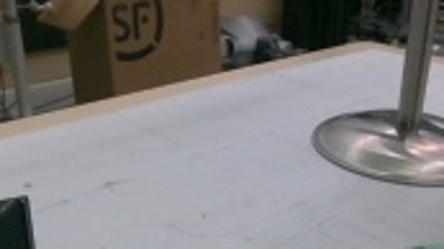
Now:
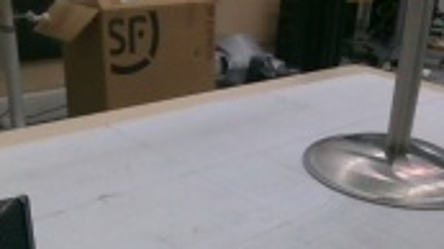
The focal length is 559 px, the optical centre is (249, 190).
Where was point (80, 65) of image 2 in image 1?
[85, 53]
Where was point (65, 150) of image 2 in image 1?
[70, 138]
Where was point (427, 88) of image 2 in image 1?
[437, 63]
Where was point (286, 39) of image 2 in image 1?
[291, 19]
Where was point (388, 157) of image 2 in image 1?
[400, 134]
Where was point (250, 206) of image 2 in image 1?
[259, 189]
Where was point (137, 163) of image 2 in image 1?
[143, 148]
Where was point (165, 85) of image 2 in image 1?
[171, 71]
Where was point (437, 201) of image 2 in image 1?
out of view
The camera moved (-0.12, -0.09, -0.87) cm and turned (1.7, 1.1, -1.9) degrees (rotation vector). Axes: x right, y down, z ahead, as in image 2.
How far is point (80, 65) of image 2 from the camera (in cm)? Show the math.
Same point in image 1: (85, 53)
Lens distortion: small
With the camera's turn undone = (85, 53) rotated by (-1.7, -1.1, 1.9) degrees = (79, 64)
Parallax in x = 79 − 80 = -1 px, too small to triangulate
Depth ≈ 182.0 cm
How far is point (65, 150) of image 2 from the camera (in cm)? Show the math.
Same point in image 1: (70, 138)
Lens distortion: small
With the camera's turn undone = (70, 138) rotated by (-1.7, -1.1, 1.9) degrees = (60, 148)
Parallax in x = 60 − 65 = -5 px, too small to triangulate
Depth ≈ 46.5 cm
